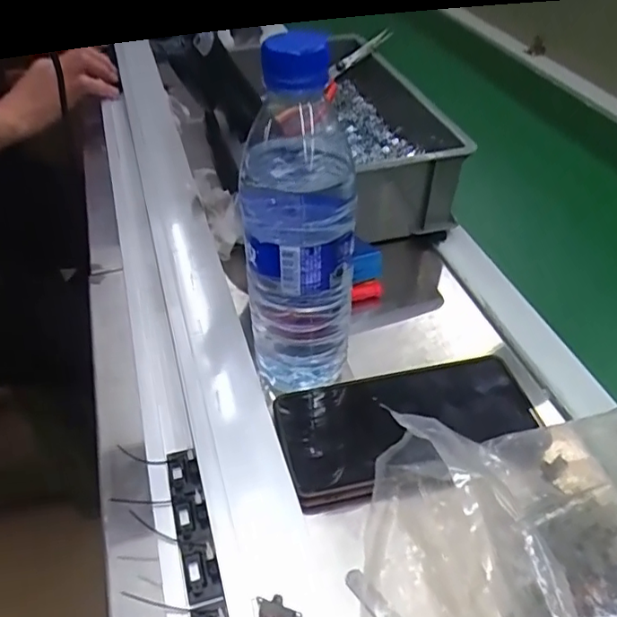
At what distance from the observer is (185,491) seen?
317 millimetres

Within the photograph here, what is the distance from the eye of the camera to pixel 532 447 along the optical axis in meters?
0.329

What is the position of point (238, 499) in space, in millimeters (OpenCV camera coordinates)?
(-87, 239, 729)

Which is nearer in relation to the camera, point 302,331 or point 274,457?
point 302,331

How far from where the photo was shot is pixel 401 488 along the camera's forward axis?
0.345m

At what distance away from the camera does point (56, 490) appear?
45.42 inches

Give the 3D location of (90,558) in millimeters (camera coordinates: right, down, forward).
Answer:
(-462, 528, 1230)

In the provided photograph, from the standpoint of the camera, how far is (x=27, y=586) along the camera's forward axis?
124.8 centimetres

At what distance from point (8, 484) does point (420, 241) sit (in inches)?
40.07

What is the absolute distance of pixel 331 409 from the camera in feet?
1.369

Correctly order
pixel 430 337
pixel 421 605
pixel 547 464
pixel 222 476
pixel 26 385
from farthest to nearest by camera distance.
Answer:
pixel 26 385 → pixel 222 476 → pixel 430 337 → pixel 547 464 → pixel 421 605

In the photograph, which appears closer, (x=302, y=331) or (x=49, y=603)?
(x=302, y=331)

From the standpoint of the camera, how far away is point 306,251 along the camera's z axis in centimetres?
31.8

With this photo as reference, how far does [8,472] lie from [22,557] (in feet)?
0.703

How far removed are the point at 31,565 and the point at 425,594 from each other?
47.28 inches

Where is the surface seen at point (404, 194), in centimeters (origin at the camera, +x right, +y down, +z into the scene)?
(8.4, -10.0, 50.6)

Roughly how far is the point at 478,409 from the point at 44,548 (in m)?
1.155

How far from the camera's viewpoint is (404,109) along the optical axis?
60.7 cm

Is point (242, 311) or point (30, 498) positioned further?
point (30, 498)

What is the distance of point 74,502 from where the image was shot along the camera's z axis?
116.4cm

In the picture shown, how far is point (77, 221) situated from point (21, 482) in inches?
25.02

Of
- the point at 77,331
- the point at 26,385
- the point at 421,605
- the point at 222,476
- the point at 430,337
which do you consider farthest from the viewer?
the point at 77,331

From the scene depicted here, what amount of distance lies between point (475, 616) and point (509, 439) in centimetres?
9.4
